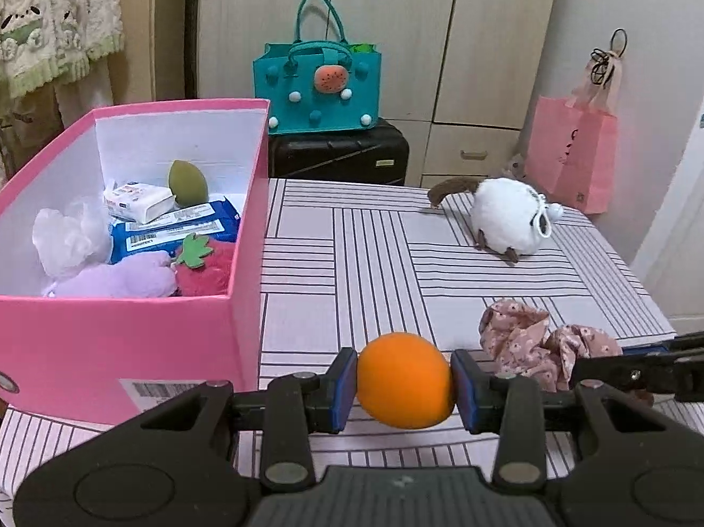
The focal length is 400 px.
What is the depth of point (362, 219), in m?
0.410
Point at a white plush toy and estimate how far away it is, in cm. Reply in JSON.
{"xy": [508, 224], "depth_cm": 36.8}
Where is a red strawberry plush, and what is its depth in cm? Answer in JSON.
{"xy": [207, 270], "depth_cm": 25.7}
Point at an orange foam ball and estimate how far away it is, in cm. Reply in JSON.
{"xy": [405, 380], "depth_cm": 13.8}
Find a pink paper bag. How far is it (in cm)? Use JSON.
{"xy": [572, 155], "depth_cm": 95.7}
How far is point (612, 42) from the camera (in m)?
0.841
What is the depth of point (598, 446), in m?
0.064
